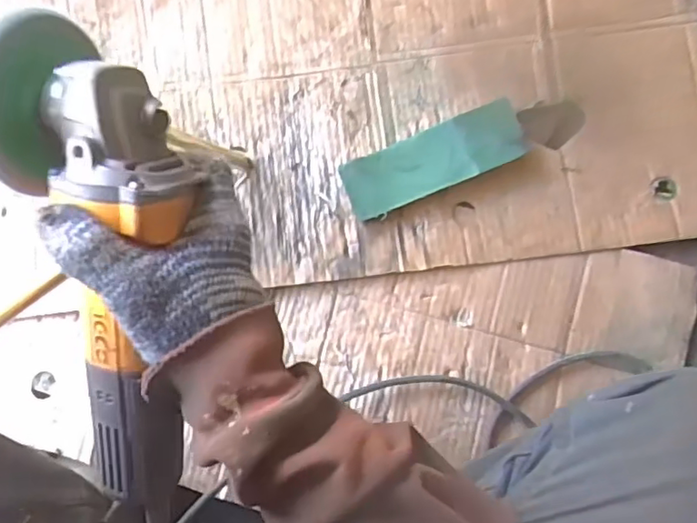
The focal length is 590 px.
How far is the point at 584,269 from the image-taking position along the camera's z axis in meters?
0.572

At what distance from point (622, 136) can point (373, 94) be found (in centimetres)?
23.8

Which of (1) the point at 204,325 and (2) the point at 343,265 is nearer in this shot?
(1) the point at 204,325

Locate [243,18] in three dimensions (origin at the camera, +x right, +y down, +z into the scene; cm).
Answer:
(-10.5, -24.2, 57.9)

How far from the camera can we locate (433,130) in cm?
56.5

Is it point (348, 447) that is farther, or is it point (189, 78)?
point (189, 78)

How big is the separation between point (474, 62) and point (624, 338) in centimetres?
29.6

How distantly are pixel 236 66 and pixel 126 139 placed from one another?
0.313 m

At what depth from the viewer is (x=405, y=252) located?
570 mm

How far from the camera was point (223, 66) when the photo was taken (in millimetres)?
578

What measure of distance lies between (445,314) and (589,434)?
9.14 inches

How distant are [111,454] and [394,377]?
0.279 meters

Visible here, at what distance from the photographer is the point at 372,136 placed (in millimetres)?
577

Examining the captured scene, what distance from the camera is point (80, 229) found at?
276 mm

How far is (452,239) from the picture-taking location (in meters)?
0.564

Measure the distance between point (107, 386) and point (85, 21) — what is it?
1.339 feet

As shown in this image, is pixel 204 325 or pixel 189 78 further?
pixel 189 78

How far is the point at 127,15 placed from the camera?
1.867ft

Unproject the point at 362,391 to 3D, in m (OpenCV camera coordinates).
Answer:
(0.012, 0.121, 0.552)

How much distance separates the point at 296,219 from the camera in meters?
0.572

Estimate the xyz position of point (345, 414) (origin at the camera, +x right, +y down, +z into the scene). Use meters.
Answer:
(-0.002, 0.083, 0.323)
